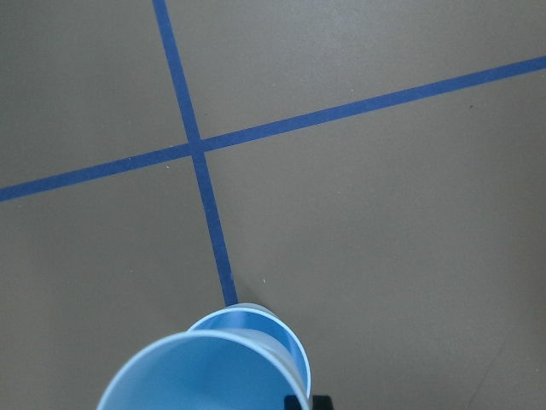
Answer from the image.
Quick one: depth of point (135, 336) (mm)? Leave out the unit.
289
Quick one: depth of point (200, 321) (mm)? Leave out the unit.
281
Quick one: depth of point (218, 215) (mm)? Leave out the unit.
298
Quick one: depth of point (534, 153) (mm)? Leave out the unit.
303
